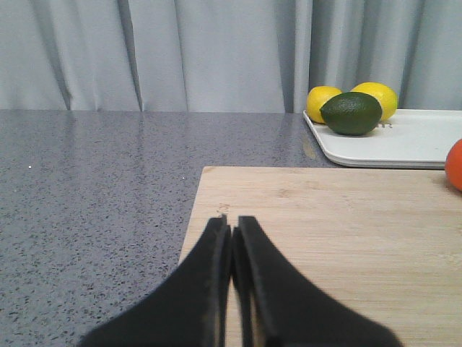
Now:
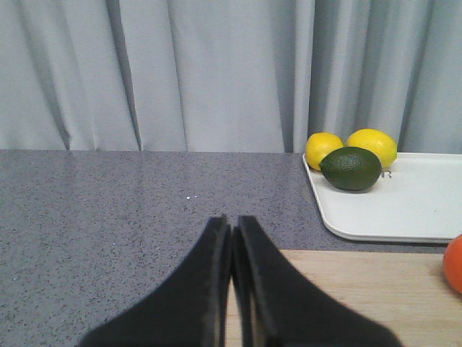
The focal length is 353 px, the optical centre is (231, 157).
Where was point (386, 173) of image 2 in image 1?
[386, 125]
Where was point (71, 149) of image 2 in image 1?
[72, 109]
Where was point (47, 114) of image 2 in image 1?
[49, 73]
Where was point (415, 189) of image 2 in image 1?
[416, 134]
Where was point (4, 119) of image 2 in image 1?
[7, 79]
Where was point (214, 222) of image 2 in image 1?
on the gripper
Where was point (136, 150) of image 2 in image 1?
[137, 110]
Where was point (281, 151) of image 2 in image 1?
[282, 111]
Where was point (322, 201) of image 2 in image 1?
[323, 140]
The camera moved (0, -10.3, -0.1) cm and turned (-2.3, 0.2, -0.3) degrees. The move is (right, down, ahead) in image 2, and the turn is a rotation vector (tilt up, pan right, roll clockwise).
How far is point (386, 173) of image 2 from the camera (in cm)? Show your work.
In image 1: (386, 125)
Lens distortion: small
Corrected for the turn = (386, 125) rotated by (2.3, -0.2, 0.3) degrees = (385, 112)
Parallax in y = 112 - 173 = -61 px
Pixels from centre = 112 - 157 = -45 px
Depth = (focal length · move down - pixels from centre · move ahead) / parallax = (353 · (-10.3) - (-45) · (-0.1)) / (-61) = (-3635.9 - 4.5) / (-61) = -3640.4 / (-61) = 59.7 cm
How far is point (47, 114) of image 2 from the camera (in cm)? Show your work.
In image 1: (49, 73)
Lens distortion: small
Corrected for the turn = (49, 73) rotated by (2.3, -0.2, 0.3) degrees = (46, 57)
Parallax in y = 57 - 114 = -57 px
Pixels from centre = 57 - 157 = -100 px
Depth = (focal length · move down - pixels from centre · move ahead) / parallax = (353 · (-10.3) - (-100) · (-0.1)) / (-57) = (-3635.9 - 10) / (-57) = -3645.9 / (-57) = 64.0 cm
